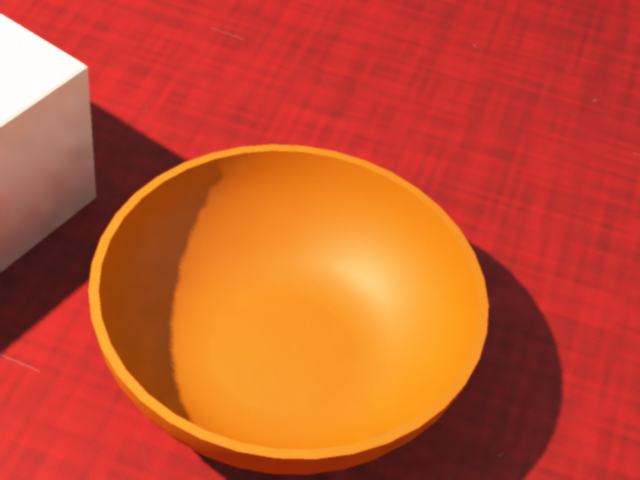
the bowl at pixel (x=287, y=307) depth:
404 mm.
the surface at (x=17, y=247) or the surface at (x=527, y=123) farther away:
The surface at (x=527, y=123).
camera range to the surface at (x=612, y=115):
495 mm.
